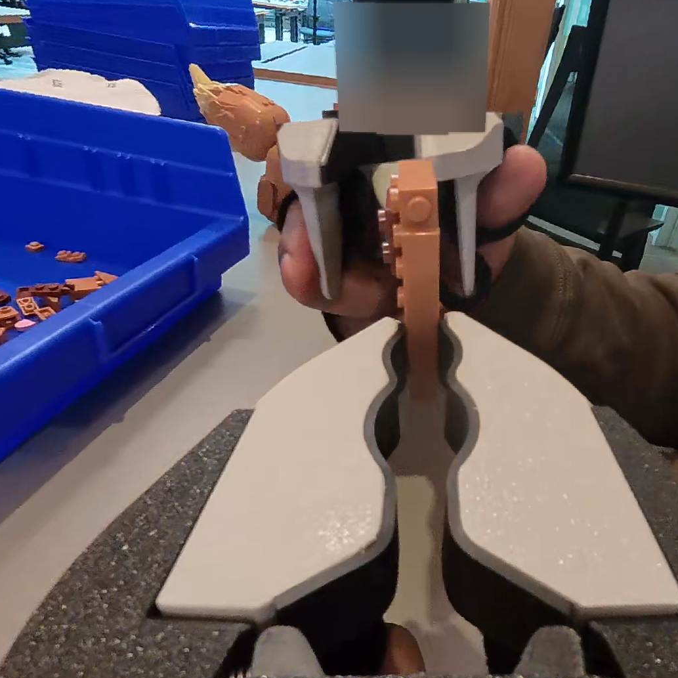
Of point (466, 503) and point (390, 460), is the latter farther from the camera? yes
Along the viewing direction, how far away is point (28, 344)? 229 millimetres
I'd like the distance from the camera to point (291, 109). 1326 millimetres
From where this photo was taken, how far away is point (42, 668)? 63 millimetres
Estimate how far from the lens point (423, 411) is. 276 millimetres
